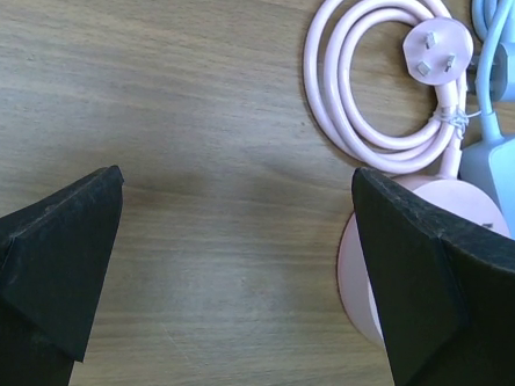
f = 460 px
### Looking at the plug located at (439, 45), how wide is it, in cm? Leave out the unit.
4

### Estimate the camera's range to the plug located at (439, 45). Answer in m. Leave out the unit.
0.25

